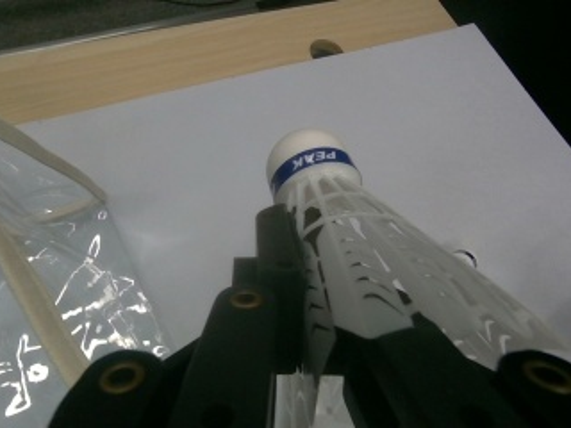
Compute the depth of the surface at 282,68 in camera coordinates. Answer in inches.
Around 17.8in.
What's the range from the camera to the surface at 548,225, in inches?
19.0in.
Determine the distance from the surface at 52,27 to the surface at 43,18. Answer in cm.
That's roughly 4.4cm.
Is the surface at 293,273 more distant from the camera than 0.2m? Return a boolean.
False
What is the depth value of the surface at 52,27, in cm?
Close to 115.7cm.
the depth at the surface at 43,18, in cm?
About 115.8cm.
